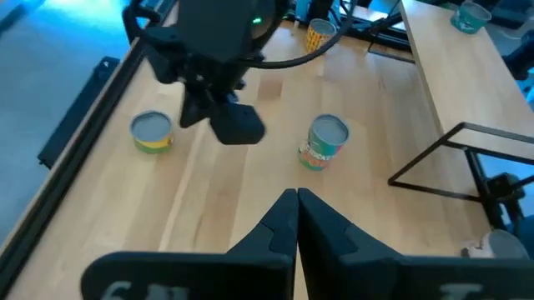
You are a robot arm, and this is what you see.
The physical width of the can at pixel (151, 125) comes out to 62 millimetres.
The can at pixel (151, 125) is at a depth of 436 millimetres.
